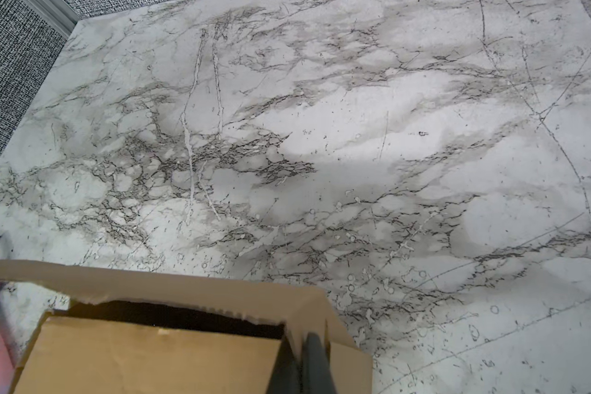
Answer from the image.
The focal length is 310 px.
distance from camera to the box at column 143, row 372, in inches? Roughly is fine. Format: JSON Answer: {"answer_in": 5}
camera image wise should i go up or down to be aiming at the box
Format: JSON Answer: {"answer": "down"}
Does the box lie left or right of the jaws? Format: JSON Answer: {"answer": "left"}
